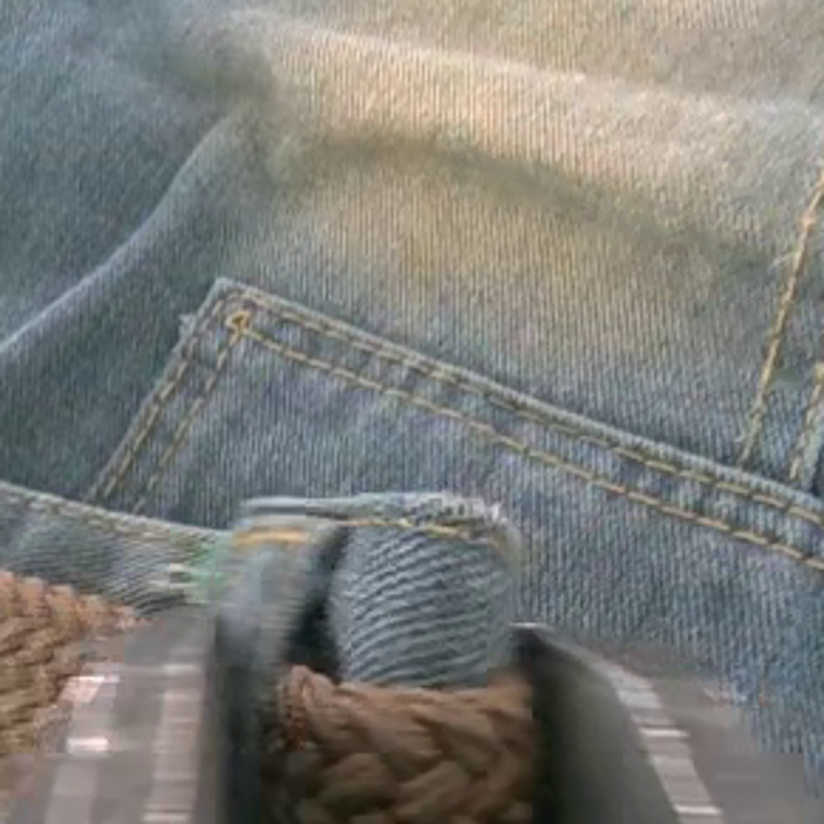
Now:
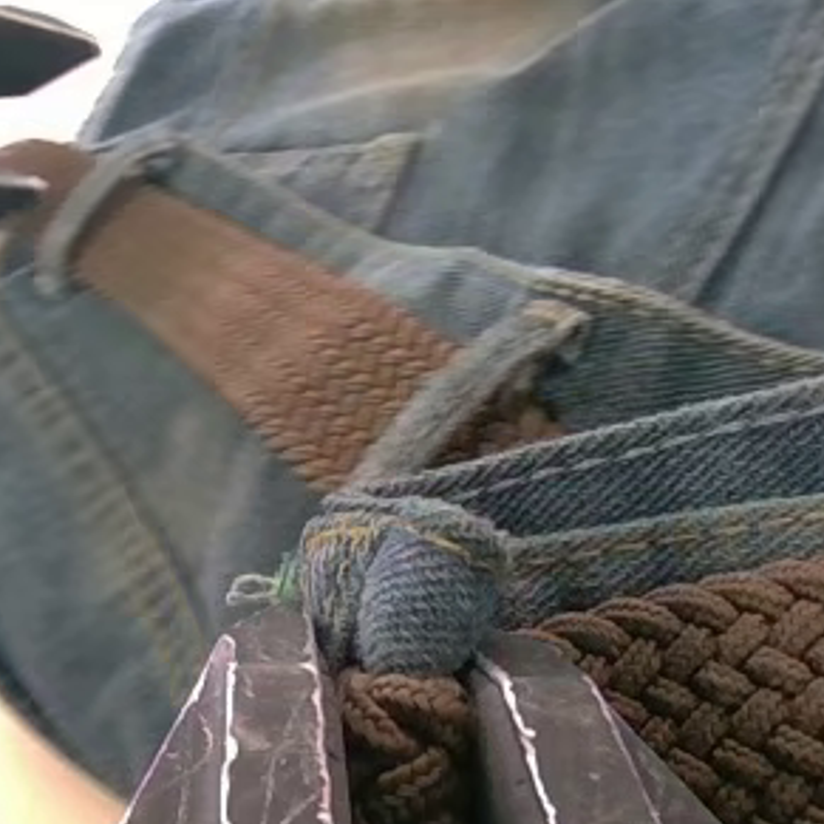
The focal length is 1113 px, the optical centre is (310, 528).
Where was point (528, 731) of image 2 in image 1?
on the gripper
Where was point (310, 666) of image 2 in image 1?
on the gripper
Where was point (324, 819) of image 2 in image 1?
on the gripper
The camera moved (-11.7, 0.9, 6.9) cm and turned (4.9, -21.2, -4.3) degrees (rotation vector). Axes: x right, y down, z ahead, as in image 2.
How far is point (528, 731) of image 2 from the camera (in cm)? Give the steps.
In image 1: it moves with the camera, so can't triangulate
Depth ≈ 7.2 cm
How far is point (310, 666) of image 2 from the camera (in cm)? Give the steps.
In image 1: it moves with the camera, so can't triangulate
Depth ≈ 7.8 cm
